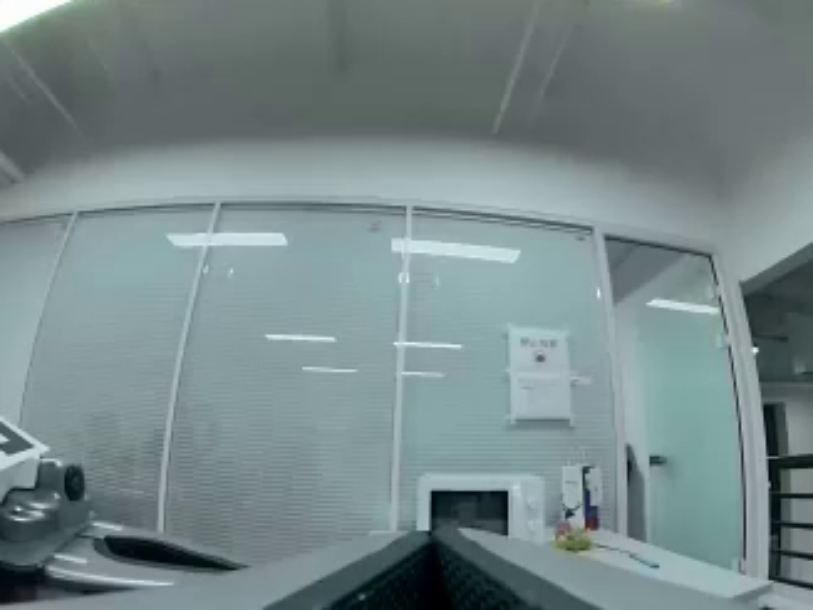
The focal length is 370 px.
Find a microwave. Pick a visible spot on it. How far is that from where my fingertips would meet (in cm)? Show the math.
Where the fingertips would meet: at (406, 522), depth: about 10.7 cm
Microwave: at (489, 502), depth: about 120.4 cm
Ahead = object depth - fingertip depth = 120.4 - 10.7 = 109.7 cm
Right of the fingertips: about 20.8 cm
Down from the fingertips: about 47.4 cm
Distance = sqrt(ahead^2 + right^2 + down^2) = sqrt(109.7^2 + 20.8^2 + 47.4^2) = 121.3 cm
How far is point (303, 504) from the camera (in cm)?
153.4
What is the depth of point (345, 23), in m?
1.893
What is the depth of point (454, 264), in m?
1.911
